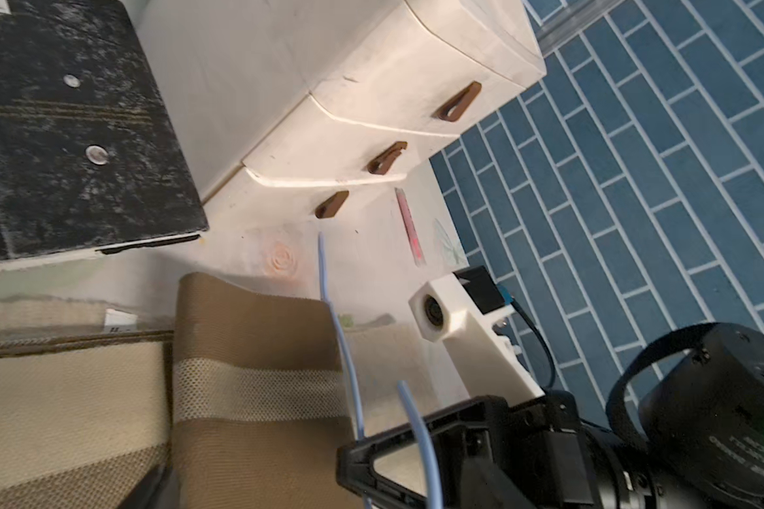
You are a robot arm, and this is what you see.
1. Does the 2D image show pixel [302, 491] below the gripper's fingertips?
Yes
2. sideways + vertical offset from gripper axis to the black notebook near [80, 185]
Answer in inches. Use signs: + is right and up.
[-6.3, -1.0]
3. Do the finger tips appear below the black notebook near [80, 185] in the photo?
Yes
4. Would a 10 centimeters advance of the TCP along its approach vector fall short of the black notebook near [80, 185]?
Yes
